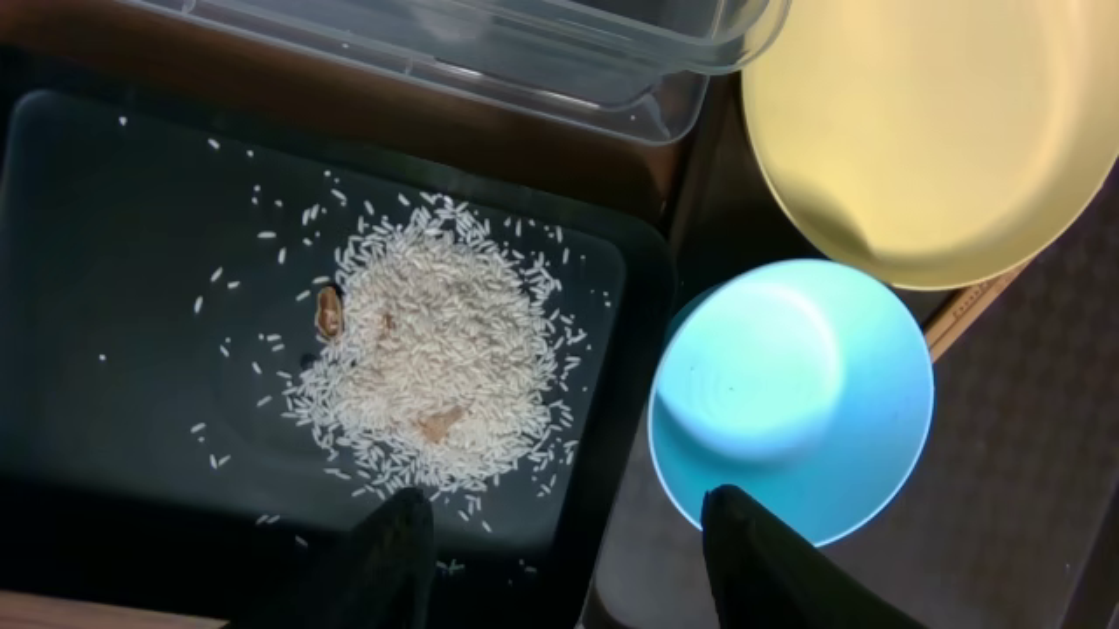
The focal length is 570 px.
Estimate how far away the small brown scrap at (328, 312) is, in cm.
23.5
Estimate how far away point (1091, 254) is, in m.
0.28
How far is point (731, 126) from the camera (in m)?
0.25
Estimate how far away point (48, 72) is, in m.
0.21
